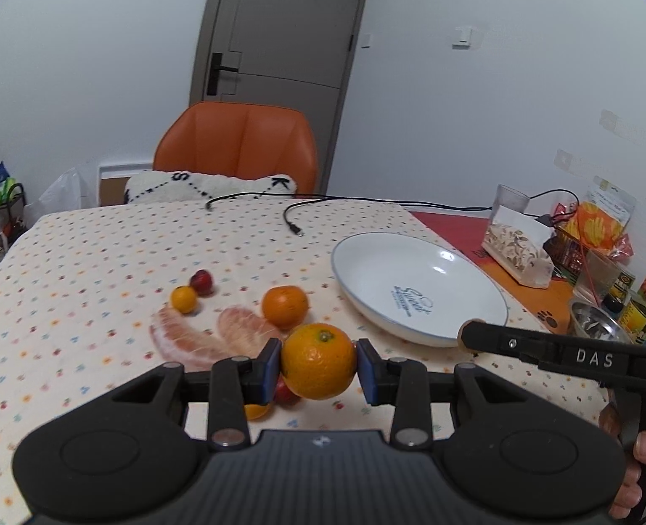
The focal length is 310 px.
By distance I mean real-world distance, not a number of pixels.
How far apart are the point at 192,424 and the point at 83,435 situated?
5.90 inches

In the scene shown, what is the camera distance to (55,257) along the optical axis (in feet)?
0.94

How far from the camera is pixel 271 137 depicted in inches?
33.54

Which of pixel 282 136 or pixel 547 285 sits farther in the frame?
pixel 282 136

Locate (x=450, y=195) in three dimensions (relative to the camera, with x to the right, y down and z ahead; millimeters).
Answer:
(484, -255, 1105)

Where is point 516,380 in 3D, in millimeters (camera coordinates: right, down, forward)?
(198, 118, 258)

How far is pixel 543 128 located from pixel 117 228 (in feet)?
3.55

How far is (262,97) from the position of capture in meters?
1.52

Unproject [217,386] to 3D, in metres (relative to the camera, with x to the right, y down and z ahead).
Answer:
(-0.031, 0.036, 0.082)

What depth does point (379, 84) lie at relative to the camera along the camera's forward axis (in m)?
1.40

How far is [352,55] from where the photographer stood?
1561 mm

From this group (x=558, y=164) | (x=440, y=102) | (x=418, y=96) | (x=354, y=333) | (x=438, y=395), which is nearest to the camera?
(x=438, y=395)

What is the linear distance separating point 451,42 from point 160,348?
1.37m

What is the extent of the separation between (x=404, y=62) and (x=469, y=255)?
3.840 feet

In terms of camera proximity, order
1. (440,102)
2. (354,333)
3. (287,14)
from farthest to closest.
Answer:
(287,14) → (440,102) → (354,333)

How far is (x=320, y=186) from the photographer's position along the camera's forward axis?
194.9 cm

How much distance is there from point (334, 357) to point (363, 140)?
1622 mm

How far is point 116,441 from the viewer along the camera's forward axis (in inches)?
1.85

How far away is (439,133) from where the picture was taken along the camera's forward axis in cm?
111.4

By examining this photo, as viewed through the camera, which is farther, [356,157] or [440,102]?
[356,157]

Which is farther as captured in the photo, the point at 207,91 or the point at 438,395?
the point at 207,91

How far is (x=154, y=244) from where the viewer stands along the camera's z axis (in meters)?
0.36

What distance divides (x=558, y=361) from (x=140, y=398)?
0.18m
